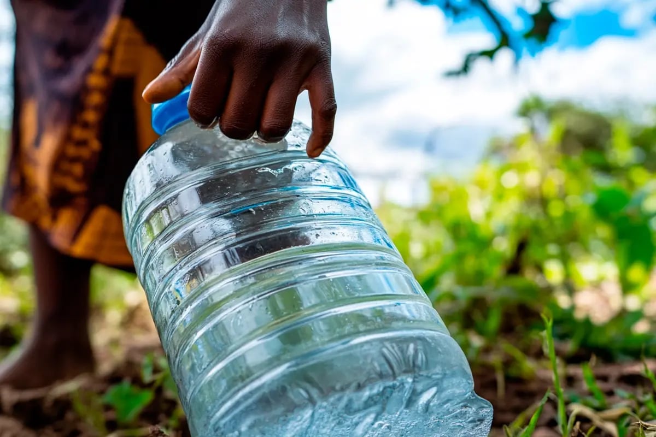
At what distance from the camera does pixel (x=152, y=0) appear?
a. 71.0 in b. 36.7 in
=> b.
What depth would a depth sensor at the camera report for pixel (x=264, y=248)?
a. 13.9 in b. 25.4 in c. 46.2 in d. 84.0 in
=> b.
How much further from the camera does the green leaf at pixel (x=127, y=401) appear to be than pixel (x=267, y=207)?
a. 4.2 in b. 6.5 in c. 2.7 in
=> b.
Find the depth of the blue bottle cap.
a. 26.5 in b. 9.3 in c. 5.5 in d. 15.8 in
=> a.
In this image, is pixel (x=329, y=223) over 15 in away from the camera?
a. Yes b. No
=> a.
